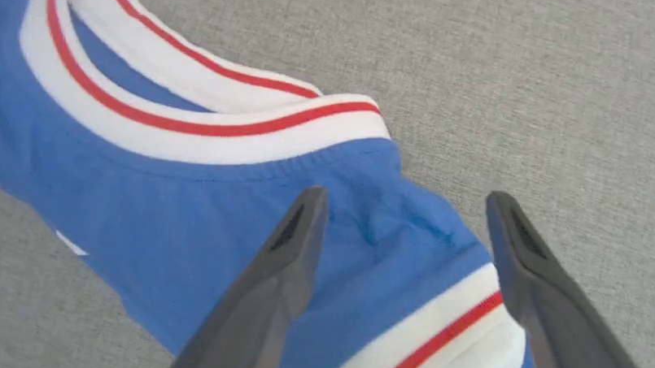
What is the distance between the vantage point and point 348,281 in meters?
0.157

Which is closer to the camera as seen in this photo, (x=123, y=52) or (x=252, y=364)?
(x=252, y=364)

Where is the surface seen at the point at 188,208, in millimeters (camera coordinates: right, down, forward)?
(-52, 9, 163)

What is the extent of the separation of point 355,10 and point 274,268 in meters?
0.138

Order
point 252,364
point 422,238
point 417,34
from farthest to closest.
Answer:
point 417,34
point 422,238
point 252,364

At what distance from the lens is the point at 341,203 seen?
0.519 feet

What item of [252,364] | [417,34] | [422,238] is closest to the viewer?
[252,364]

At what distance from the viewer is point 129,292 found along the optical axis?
0.172 metres

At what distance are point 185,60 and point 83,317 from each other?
114 mm

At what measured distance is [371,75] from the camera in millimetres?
175

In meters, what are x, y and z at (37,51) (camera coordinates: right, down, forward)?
(-0.112, -0.052, 0.168)

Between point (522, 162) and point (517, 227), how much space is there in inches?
3.64

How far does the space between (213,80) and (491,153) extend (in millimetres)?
122

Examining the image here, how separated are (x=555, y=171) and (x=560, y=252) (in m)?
0.036

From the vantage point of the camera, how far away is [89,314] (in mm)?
181

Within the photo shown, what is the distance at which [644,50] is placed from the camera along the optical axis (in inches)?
6.67

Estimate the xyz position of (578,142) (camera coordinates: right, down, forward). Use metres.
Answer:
(0.114, -0.019, 0.167)

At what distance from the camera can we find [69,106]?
0.542ft

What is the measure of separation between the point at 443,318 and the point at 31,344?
6.65 inches

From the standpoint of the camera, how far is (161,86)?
6.75 inches

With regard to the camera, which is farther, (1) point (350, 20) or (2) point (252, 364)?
(1) point (350, 20)

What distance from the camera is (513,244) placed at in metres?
0.084
